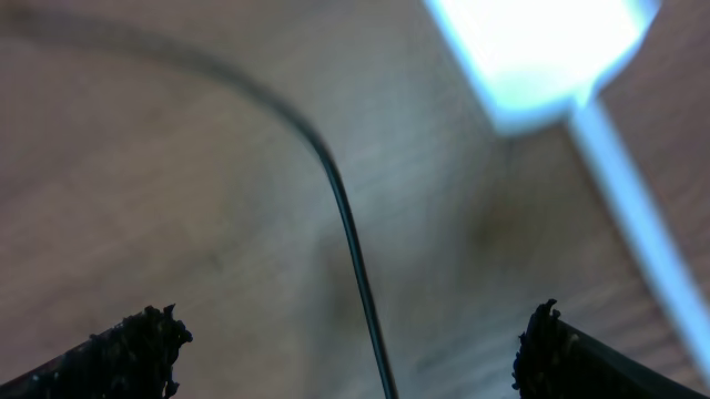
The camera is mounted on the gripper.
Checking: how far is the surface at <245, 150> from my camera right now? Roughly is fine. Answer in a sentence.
The estimated depth of the surface at <245, 150> from the camera is 18 cm.
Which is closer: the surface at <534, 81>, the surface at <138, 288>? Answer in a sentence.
Of the surface at <138, 288> and the surface at <534, 81>, the one nearer the lens is the surface at <534, 81>.
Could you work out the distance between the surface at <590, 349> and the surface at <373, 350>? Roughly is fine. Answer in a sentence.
The surface at <590, 349> and the surface at <373, 350> are 12 cm apart.
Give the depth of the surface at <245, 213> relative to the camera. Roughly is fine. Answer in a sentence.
From the viewpoint of this photo, the surface at <245, 213> is 19 cm away.
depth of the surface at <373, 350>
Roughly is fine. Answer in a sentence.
The depth of the surface at <373, 350> is 17 cm.
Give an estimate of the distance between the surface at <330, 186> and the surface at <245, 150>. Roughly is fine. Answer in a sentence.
Taking depth into account, the surface at <330, 186> and the surface at <245, 150> are 5 cm apart.
